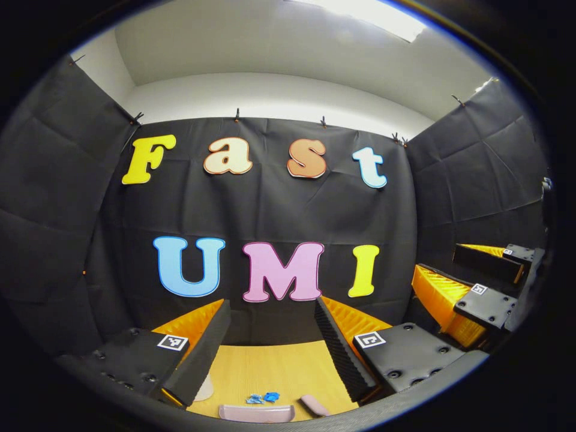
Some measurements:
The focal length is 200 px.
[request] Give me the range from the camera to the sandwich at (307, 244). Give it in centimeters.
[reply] not in the image
[request] Which is at a greater distance from the camera, the wooden desktop at (269, 365) or point (402, 254)?
[reply] point (402, 254)
[request] Which one's nearer, point (300, 124) or point (282, 326)?
[reply] point (282, 326)
[request] Length of the straight line joining point (411, 215) and point (361, 142) in centimeters?
[reply] 48.5 cm
